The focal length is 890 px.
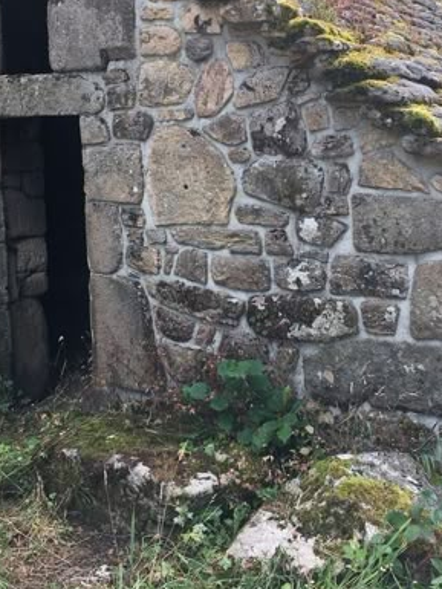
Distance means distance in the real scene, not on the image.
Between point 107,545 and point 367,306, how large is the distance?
166cm

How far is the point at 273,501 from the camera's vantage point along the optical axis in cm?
393

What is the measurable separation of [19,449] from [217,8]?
8.55 ft

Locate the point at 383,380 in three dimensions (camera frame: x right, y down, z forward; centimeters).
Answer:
(77, 40, 423)

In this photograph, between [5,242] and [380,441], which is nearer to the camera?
[380,441]

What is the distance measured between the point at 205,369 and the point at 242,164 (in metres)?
1.11

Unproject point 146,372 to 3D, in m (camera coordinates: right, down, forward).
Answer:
(-0.43, 0.44, 5.10)

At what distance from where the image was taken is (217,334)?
477 cm

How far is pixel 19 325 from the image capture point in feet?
20.0

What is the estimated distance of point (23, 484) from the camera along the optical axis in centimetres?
469

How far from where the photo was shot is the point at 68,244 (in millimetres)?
7191

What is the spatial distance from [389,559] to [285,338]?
1.34 metres

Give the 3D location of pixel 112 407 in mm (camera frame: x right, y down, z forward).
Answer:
(-627, 651, 5195)

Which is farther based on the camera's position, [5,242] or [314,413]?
[5,242]

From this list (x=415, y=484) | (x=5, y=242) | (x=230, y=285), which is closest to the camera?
(x=415, y=484)

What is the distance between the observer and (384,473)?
391 cm

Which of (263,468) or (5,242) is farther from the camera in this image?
(5,242)

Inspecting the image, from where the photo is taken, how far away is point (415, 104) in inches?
157

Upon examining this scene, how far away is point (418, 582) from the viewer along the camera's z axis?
3.50m

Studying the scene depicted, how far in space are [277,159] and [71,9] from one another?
1644 mm

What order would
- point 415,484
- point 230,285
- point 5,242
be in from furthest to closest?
point 5,242, point 230,285, point 415,484

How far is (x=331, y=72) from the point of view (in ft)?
13.4

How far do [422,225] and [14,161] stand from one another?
10.1ft
